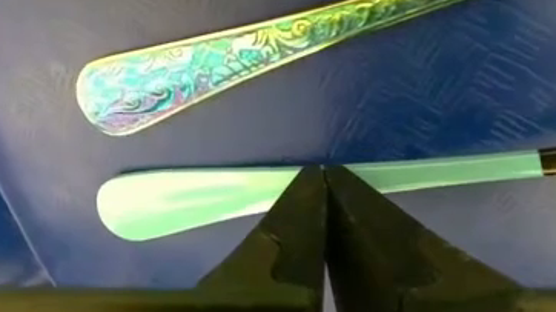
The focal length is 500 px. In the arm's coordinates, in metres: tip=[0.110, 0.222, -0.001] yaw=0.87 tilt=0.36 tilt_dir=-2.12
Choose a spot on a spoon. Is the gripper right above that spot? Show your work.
Spoon: at (395, 186)
Spot straight below the gripper: (331, 165)
Offset right in the image ≈ 0.015 m
Offset up in the image ≈ -0.002 m
Image right, in the arm's axes = (cos(yaw), sin(yaw)) = (cos(0.87), sin(0.87)) = (0.645, 0.764)
Image up, in the arm's axes = (-sin(yaw), cos(yaw)) = (-0.764, 0.645)
Move = offset right · image right + offset up · image up = 0.015 · (0.645, 0.764) + (-0.002) · (-0.764, 0.645) = (0.011, 0.010) m
Target = tip + move = (0.110, 0.222) + (0.011, 0.010) = (0.121, 0.232) m
Distance to move = √(0.011² + 0.010²) = 0.015 m
Lined up (within 0.02 m)? 0.015 < 0.02, so yes
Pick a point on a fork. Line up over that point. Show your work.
Fork: at (301, 28)
Spot straight below the gripper: (331, 165)
Offset right in the image ≈ -0.008 m
Offset up in the image ≈ 0.033 m
Image right, in the arm's axes = (cos(yaw), sin(yaw)) = (cos(0.87), sin(0.87)) = (0.645, 0.764)
Image up, in the arm's axes = (-sin(yaw), cos(yaw)) = (-0.764, 0.645)
Move = offset right · image right + offset up · image up = -0.008 · (0.645, 0.764) + 0.033 · (-0.764, 0.645) = (-0.030, 0.015) m
Target = tip + move = (0.110, 0.222) + (-0.030, 0.015) = (0.080, 0.237) m
Distance to move = √((-0.030)² + 0.015²) = 0.034 m
Lined up already (within 0.02 m)? 0.034 ≥ 0.02, so no
